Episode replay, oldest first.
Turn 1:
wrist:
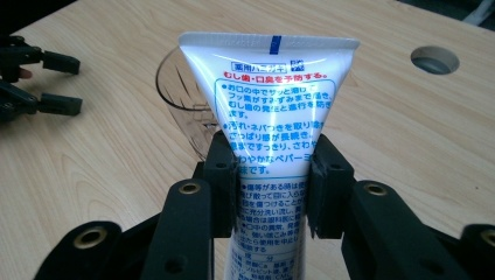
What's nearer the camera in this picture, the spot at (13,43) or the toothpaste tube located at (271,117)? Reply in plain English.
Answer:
That would be the toothpaste tube located at (271,117).
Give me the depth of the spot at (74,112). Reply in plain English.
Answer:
Looks like 300mm.
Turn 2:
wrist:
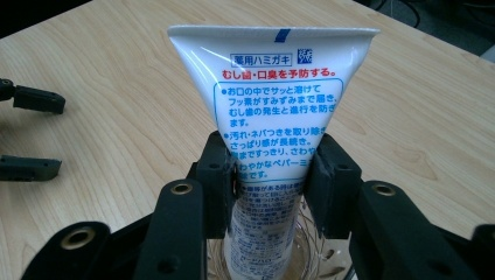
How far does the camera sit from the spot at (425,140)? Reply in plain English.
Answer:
It's about 230mm away.
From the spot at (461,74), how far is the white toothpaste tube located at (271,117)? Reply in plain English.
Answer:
That's roughly 300mm.
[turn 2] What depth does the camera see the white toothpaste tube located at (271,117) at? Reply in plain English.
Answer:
80mm.
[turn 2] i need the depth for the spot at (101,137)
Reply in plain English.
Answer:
254mm.
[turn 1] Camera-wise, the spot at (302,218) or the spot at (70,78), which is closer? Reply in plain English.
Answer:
That would be the spot at (302,218).
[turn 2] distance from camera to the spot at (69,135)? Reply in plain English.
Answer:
The spot at (69,135) sits about 258mm away.
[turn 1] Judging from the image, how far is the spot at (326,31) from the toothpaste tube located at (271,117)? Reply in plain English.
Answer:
roughly 307mm
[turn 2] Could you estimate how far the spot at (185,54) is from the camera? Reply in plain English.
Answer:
Its depth is about 75mm.
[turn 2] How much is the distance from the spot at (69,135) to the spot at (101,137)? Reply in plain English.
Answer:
Close to 35mm.
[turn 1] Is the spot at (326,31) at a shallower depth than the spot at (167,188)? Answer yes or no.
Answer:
no
